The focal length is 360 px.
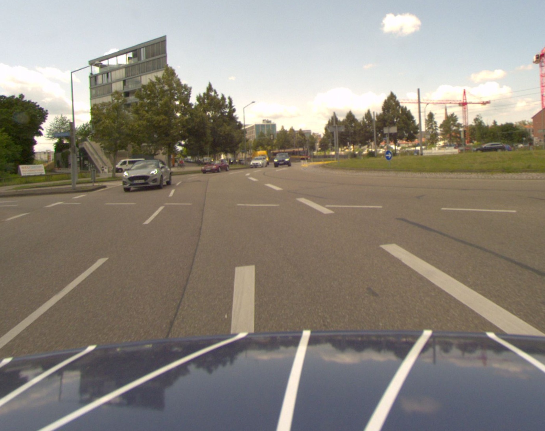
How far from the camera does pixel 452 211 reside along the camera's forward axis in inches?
321

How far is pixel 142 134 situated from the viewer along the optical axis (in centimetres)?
4159

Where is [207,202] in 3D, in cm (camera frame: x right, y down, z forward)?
(-224, -54, 1311)

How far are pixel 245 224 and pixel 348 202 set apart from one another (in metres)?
3.42

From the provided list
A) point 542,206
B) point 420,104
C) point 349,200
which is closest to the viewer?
point 542,206

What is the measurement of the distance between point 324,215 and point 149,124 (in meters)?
37.3

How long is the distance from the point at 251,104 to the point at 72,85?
2831 cm

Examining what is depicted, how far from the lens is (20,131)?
74.9m

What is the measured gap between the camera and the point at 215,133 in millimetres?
50728

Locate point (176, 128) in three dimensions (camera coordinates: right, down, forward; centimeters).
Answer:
(-1095, -1010, 4166)

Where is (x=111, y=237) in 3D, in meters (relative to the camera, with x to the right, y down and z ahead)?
(-3.51, 0.40, 8.52)

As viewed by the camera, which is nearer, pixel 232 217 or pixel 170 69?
pixel 232 217

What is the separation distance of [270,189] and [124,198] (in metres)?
6.30

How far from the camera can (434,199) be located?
9934mm

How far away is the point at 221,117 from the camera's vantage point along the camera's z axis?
167 feet

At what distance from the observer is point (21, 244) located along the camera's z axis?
8.55 m

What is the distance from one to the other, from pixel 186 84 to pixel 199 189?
31439 mm

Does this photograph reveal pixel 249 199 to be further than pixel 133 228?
Yes

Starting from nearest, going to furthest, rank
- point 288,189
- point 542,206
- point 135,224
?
1. point 542,206
2. point 135,224
3. point 288,189

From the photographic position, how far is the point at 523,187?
10905mm

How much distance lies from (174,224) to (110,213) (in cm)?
383

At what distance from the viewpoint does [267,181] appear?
19859 millimetres
